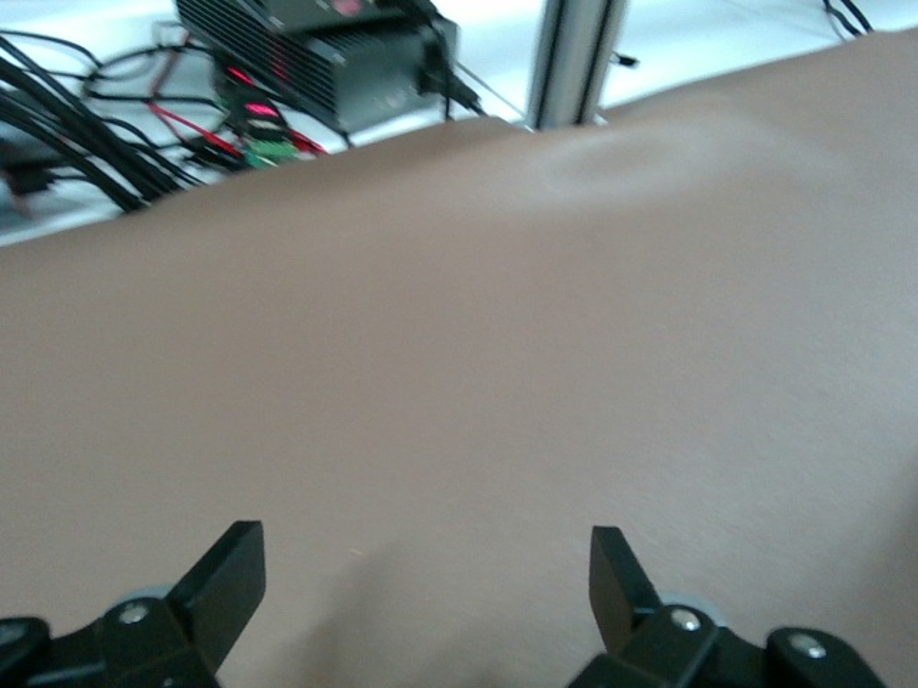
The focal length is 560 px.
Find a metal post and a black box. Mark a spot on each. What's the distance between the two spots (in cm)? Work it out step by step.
Metal post: pixel (574, 65), depth ≈ 36.3 cm
Black box: pixel (332, 59), depth ≈ 37.2 cm
Offset across the image ≈ 16.2 cm
Depth offset = 37.2 - 36.3 = 0.9 cm
Straight-line distance = sqrt(offset across the image^2 + depth offset^2) = sqrt(16.2^2 + 0.9^2) = 16.2 cm
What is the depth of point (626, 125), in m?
0.410
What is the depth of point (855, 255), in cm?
34.2
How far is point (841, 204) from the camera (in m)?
0.377
